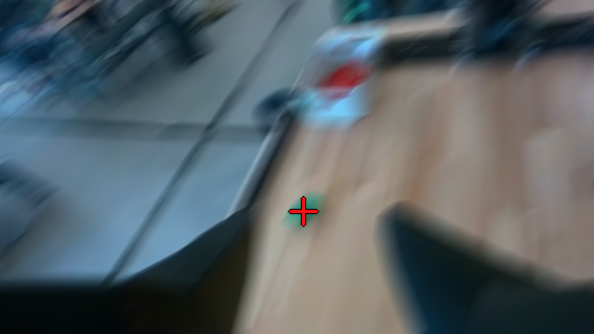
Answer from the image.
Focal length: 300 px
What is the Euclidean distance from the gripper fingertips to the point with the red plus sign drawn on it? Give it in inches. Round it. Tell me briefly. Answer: 15 inches, roughly.
